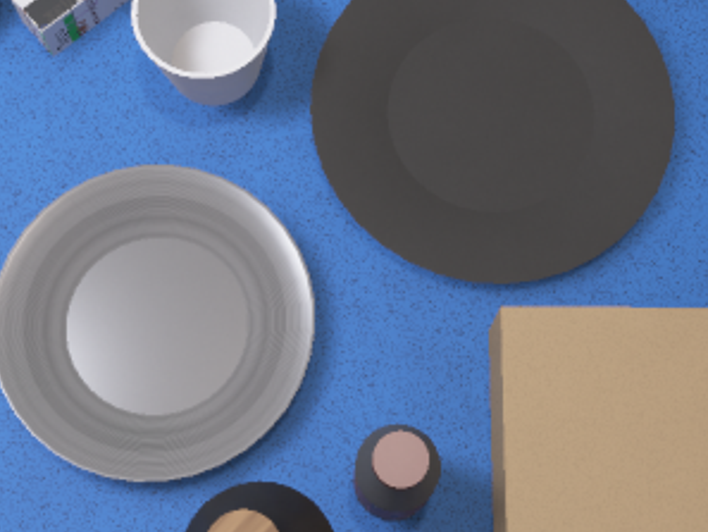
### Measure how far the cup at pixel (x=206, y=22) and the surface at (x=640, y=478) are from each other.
0.406 m.

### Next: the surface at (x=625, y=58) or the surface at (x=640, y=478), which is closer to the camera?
The surface at (x=640, y=478).

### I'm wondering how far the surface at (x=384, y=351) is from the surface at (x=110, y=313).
0.173 m.

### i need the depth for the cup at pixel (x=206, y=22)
0.909 m.

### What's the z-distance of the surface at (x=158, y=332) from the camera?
0.855 m.

